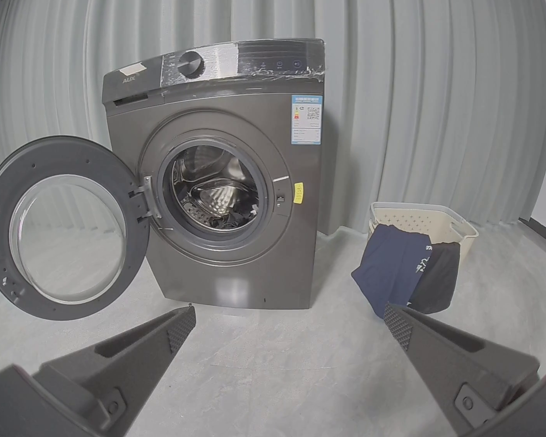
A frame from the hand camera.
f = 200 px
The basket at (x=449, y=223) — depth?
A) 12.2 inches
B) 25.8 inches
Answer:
B) 25.8 inches
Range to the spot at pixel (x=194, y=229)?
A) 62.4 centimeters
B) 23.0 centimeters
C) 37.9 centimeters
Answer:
A) 62.4 centimeters
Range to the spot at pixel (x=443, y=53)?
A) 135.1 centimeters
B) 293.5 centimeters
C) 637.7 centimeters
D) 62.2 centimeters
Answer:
D) 62.2 centimeters
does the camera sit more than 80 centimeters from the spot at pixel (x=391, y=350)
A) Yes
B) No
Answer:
B) No
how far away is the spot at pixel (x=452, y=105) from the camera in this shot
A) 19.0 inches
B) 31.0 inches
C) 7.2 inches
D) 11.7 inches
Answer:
B) 31.0 inches
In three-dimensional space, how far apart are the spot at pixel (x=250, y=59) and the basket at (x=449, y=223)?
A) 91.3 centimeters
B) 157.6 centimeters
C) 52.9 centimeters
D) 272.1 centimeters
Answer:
A) 91.3 centimeters
